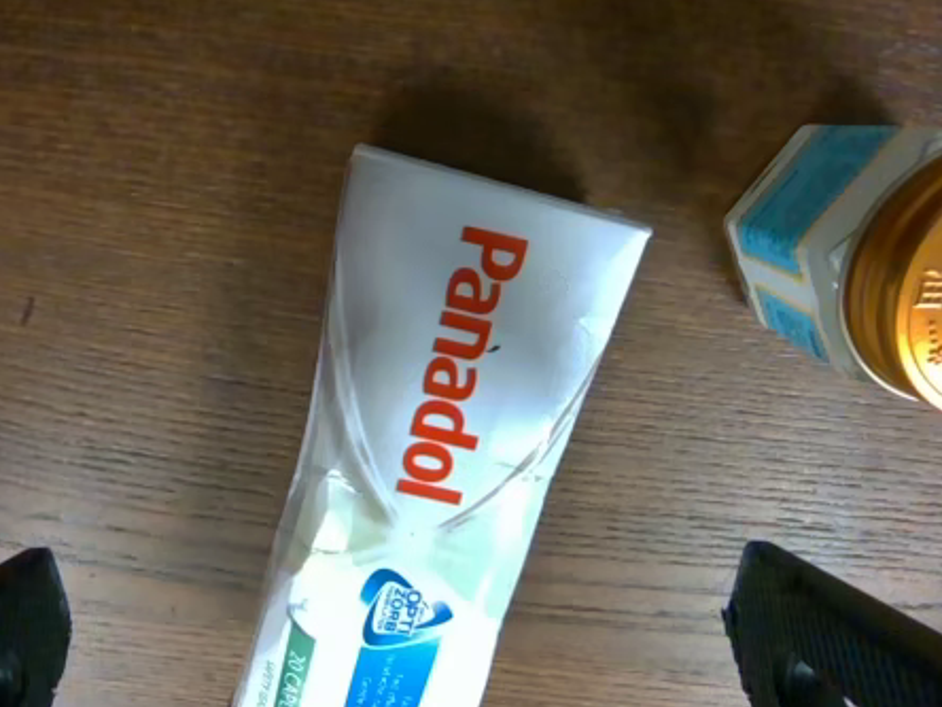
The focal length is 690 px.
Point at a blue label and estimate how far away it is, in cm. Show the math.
Position in the image: (834, 156)
Opposite edges: (761, 260), (853, 125)
Apparent size = √((853 − 761)² + (260 − 125)²) = 163 px
Physical size ≈ 2.8 cm
Depth = focal length × physical size ÷ apparent size = 690 × 2.8 ÷ 163 = 11.9 cm
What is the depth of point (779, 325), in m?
0.13
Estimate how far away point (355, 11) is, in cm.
13.1
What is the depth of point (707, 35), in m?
0.13
